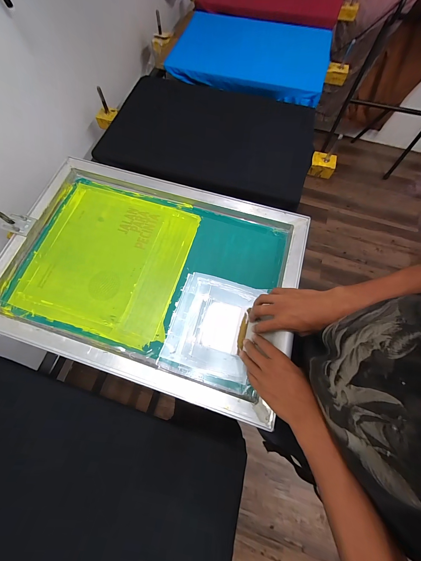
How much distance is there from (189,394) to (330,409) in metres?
0.242

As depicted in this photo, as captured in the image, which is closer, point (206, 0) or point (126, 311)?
point (126, 311)

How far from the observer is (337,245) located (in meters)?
1.556

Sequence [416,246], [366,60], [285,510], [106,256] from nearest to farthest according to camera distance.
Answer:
1. [106,256]
2. [285,510]
3. [366,60]
4. [416,246]

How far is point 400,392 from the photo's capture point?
0.198 meters

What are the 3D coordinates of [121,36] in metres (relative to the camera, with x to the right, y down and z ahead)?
(-0.376, -1.017, 0.904)

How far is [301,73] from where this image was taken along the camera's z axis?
107.3 cm

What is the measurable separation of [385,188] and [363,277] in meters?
0.800

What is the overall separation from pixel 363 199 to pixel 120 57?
5.686ft

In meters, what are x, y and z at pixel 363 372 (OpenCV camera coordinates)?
(0.149, 0.090, 0.231)

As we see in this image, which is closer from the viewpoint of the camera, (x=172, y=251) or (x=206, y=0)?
(x=172, y=251)

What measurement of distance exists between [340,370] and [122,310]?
41.4 centimetres

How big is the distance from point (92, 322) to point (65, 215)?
0.299 m

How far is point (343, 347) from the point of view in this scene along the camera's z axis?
26.6cm

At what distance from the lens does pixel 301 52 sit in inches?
39.25

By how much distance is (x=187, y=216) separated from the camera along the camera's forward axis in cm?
57.4

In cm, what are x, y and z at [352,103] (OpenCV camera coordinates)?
(91.0, -115.5, 148.7)

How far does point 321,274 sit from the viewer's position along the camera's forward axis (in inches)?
58.29

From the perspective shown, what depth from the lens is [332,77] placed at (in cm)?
86.6

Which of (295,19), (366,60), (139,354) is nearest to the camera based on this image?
(139,354)

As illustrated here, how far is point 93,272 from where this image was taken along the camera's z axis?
51.4 centimetres

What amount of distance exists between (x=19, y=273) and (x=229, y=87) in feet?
2.898

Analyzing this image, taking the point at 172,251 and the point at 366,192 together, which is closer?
the point at 172,251
